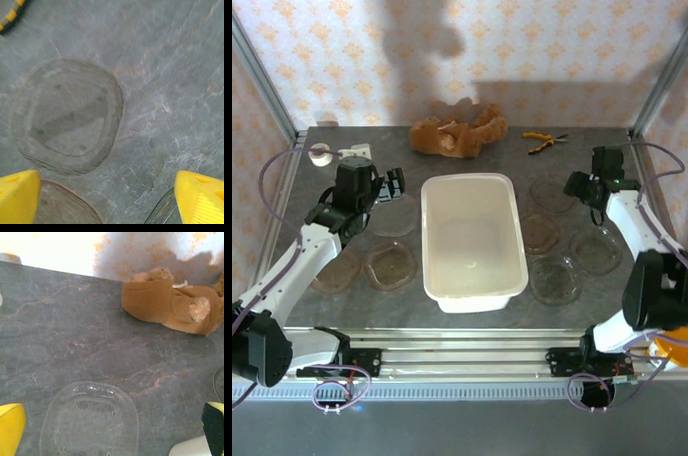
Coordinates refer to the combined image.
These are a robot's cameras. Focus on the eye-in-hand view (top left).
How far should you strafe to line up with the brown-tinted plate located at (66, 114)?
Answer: left by 5.4 centimetres
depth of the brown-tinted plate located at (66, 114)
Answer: around 24.4 centimetres
